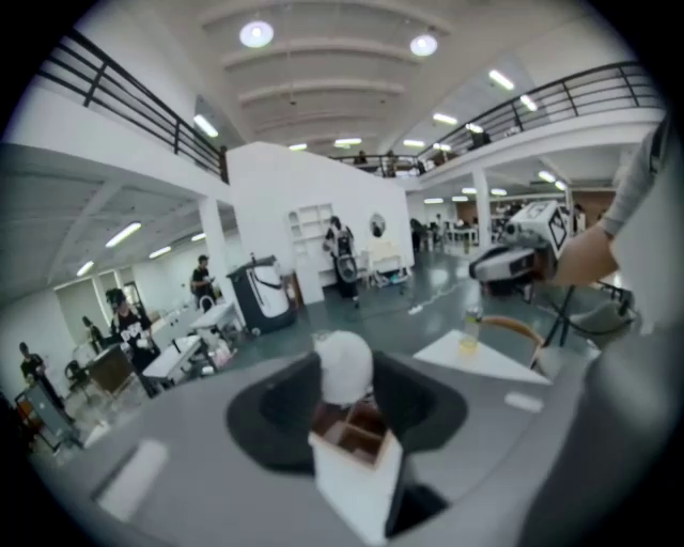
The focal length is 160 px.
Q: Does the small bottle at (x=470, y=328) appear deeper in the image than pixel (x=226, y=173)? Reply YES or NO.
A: NO.
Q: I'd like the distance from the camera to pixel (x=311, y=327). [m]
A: 2.29 m.
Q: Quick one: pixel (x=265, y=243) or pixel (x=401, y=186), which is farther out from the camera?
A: Pixel (x=401, y=186).
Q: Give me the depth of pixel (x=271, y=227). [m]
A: 3.08 m.
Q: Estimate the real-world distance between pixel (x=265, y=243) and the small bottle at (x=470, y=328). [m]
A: 3.46 m.
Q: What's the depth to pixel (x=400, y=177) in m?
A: 4.86 m.
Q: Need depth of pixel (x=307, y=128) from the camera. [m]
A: 5.04 m.
